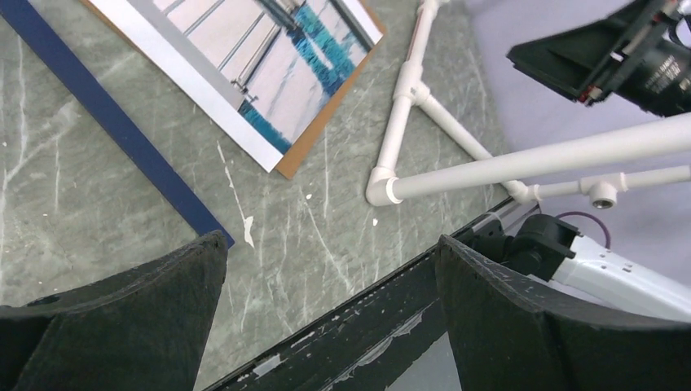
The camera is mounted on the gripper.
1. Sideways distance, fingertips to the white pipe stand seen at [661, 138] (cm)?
22.2 centimeters to the right
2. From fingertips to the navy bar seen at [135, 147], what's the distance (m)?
~0.229 meters
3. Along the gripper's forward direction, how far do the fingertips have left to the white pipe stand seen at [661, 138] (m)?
~0.104 meters
